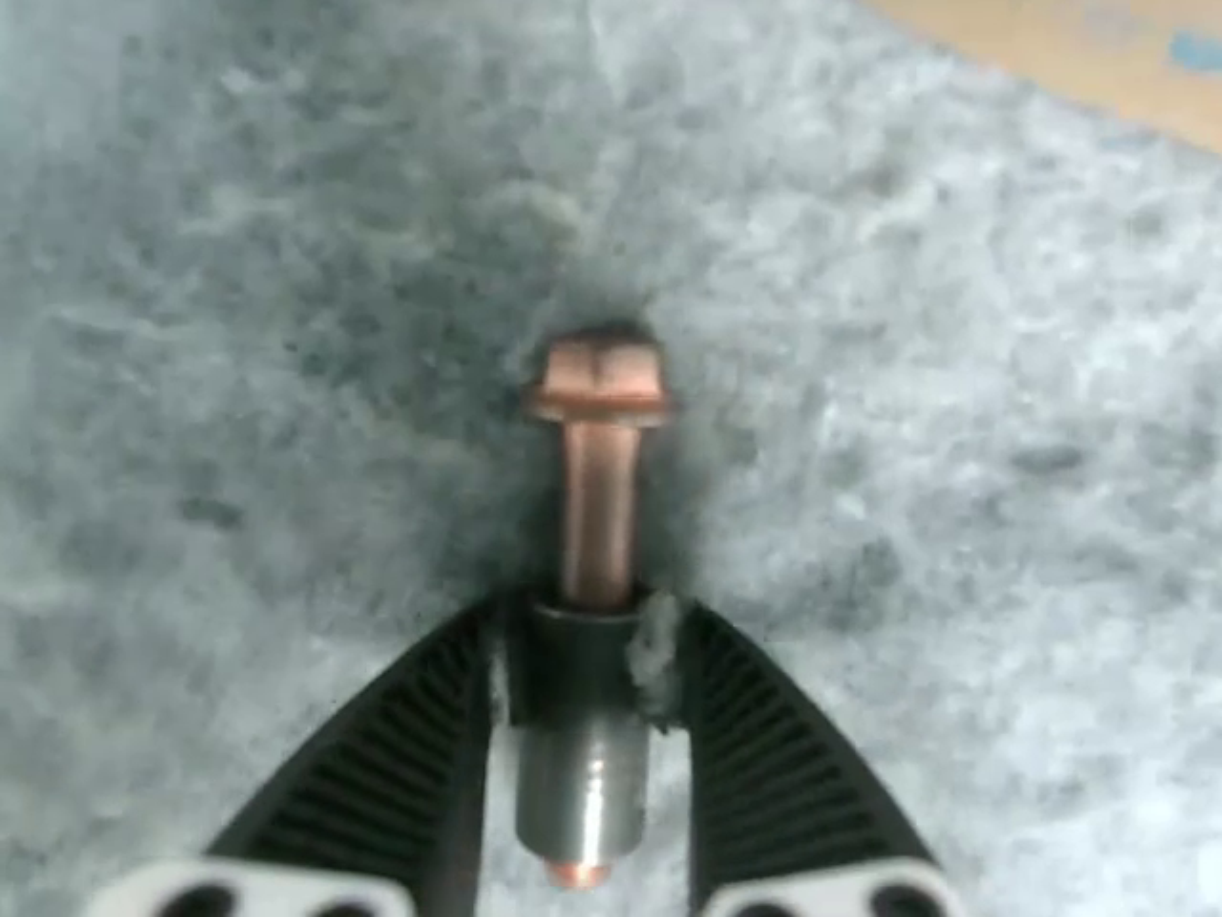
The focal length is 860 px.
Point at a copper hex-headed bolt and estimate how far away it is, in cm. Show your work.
Position in the image: (600, 390)
Endpoints: (588, 332), (628, 598)
Size in pixels = sqrt((628 - 588)^2 + (598 - 332)^2) = 269 px
Real size: about 3.3 cm
Depth = focal length * real size / size in pixels = 860 * 3.3 / 269 = 10.6 cm
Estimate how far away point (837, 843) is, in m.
0.08
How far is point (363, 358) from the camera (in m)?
0.11
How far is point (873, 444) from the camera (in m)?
0.11
